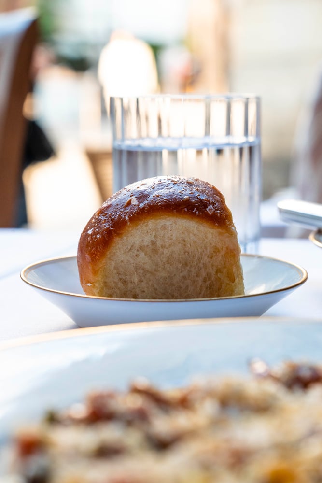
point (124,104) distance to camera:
605 millimeters.
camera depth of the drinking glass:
598 millimeters.
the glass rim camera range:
589 millimeters.
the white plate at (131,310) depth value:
419 millimeters.
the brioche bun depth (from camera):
462 millimeters.
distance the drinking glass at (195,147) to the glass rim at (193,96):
32 millimeters.
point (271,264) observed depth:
492 millimeters.
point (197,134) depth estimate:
602 millimeters.
